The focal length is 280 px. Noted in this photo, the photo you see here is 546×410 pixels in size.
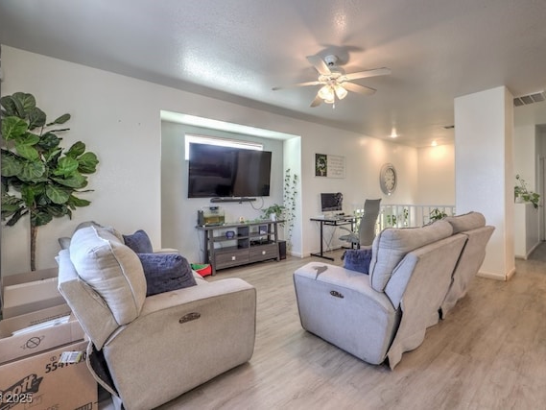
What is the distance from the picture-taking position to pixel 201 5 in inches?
77.6

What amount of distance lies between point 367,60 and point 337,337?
2541 mm

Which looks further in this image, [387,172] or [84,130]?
[387,172]

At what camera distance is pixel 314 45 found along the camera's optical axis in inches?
96.2

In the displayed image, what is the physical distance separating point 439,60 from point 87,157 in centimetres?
365

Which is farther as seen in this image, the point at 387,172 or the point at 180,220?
the point at 387,172

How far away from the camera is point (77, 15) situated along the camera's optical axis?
7.00ft

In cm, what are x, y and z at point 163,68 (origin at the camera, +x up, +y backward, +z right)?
(143, -296, -114)

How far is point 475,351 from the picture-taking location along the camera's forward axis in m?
1.97

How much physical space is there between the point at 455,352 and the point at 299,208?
3.37 meters

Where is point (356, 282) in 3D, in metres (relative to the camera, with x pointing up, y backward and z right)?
(-0.54, -1.90, 0.59)

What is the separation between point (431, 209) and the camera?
5598 millimetres

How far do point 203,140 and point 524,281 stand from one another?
478 cm

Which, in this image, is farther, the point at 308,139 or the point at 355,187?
the point at 355,187

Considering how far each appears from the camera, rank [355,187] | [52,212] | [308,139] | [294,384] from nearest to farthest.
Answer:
1. [294,384]
2. [52,212]
3. [308,139]
4. [355,187]

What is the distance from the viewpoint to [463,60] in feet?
8.83

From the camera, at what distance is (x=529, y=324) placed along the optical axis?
2.33m

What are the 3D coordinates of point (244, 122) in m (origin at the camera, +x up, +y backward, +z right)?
(1.24, -4.18, -0.42)

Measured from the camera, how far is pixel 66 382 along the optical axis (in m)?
1.47

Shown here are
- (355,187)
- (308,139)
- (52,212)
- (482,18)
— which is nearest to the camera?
(482,18)

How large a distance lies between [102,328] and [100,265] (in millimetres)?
313

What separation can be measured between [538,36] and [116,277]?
3621 millimetres

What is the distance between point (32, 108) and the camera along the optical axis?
259 centimetres
